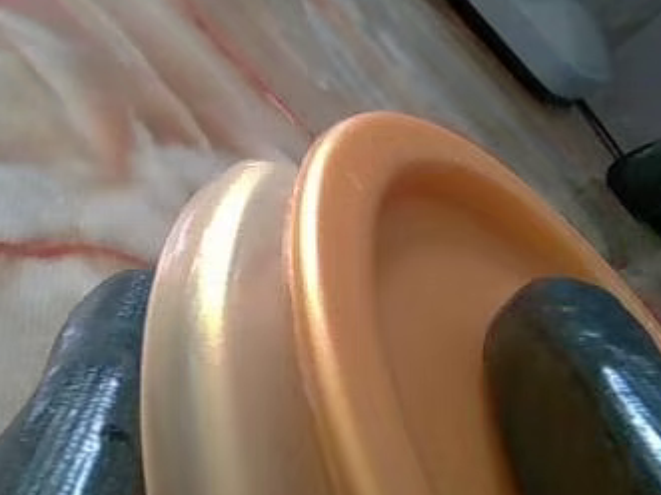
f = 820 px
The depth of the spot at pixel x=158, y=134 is 19.5 cm.
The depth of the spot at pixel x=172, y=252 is 9.1 cm.
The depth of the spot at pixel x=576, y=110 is 67.4 cm.
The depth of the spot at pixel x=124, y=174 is 17.6 cm.
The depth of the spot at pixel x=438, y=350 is 10.1 cm.
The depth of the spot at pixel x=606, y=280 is 14.9 cm.
